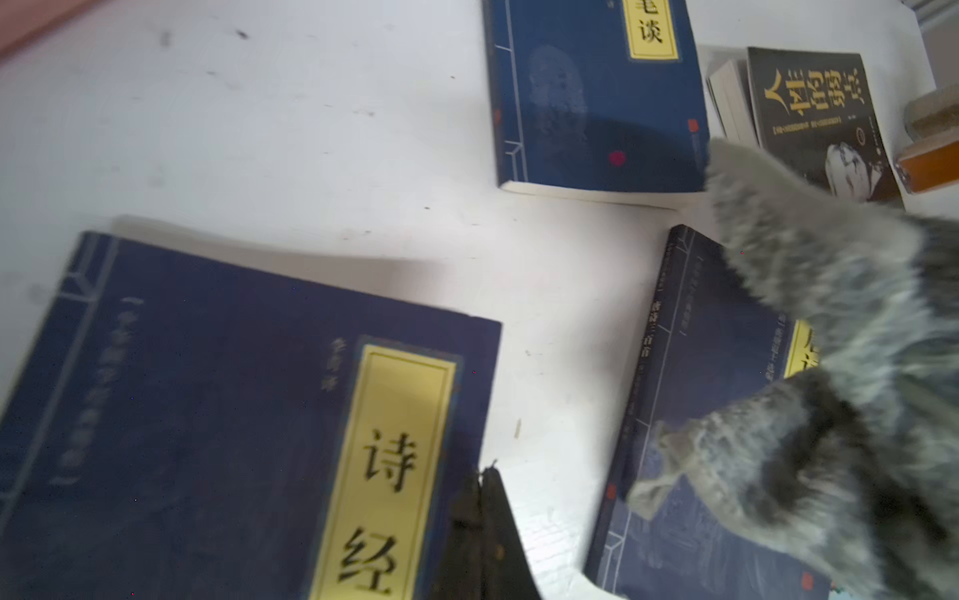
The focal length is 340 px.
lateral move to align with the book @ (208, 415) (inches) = left 3.2
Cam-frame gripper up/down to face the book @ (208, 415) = up
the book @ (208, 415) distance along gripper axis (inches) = 0.5
